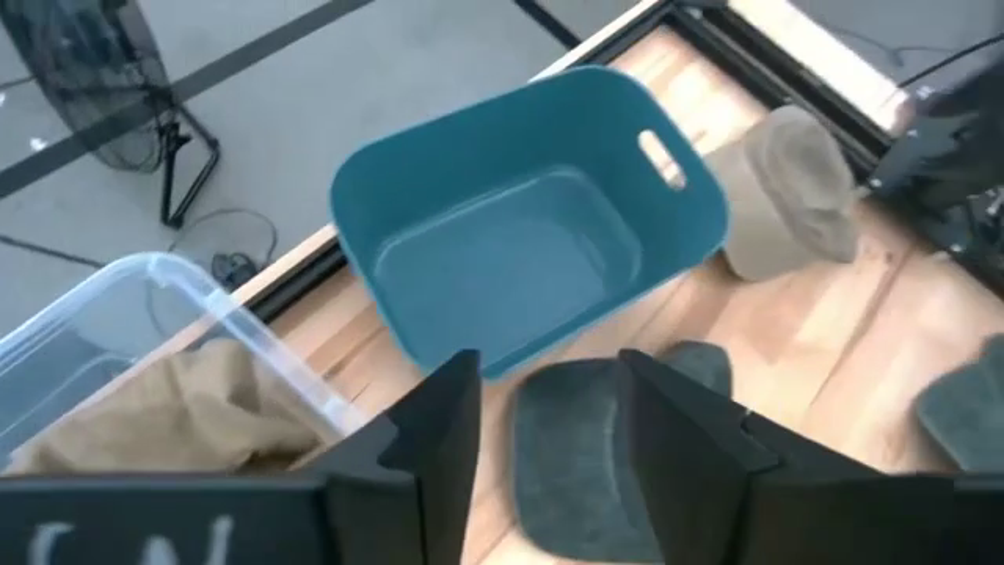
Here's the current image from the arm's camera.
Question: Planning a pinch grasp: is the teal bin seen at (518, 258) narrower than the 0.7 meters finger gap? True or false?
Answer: true

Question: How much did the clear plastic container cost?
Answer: The photo can't tell me what the clear container cost.

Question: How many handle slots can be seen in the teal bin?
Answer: One handle slot can be seen in the teal bin.

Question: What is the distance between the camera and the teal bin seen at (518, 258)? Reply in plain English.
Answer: Relative to the camera, the teal bin seen at (518, 258) sits at a depth of 0.470 meters.

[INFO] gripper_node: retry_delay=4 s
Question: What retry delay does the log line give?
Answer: 4 s

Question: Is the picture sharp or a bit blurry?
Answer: A bit blurry.

